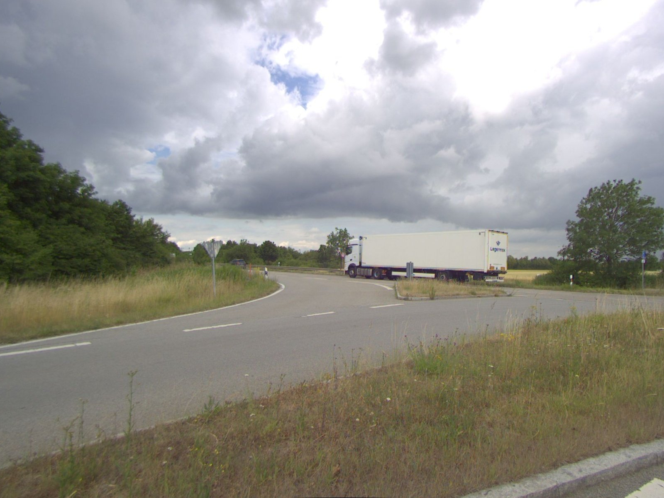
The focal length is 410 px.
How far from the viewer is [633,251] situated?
30785 millimetres

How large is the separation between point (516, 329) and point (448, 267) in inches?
922

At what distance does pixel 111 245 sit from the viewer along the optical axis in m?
28.8

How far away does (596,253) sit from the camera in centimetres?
3384

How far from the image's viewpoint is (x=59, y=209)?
85.5 feet

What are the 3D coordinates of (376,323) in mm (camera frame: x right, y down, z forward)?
(1004, 1628, 9212)

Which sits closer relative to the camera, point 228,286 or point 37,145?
point 228,286

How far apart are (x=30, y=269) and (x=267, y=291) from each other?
470 inches

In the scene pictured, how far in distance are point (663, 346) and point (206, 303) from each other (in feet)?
39.6

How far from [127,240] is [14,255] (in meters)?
14.1

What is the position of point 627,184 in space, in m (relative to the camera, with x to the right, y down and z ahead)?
(24.21, -5.08, 32.74)

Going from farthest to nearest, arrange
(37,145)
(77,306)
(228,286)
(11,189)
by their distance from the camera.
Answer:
(37,145) → (11,189) → (228,286) → (77,306)

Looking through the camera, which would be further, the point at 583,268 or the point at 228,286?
the point at 583,268

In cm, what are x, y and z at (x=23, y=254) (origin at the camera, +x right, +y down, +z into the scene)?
(-1509, 28, 2053)

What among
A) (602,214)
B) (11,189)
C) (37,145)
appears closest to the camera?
(11,189)

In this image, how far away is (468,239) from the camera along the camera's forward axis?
2947 centimetres

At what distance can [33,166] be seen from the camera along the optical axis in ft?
73.8

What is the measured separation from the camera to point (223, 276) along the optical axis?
22.6m

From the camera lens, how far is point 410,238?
3411 cm

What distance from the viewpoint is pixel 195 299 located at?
567 inches

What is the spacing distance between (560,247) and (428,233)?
42.2 ft

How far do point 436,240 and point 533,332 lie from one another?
2540cm

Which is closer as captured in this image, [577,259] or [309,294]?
[309,294]
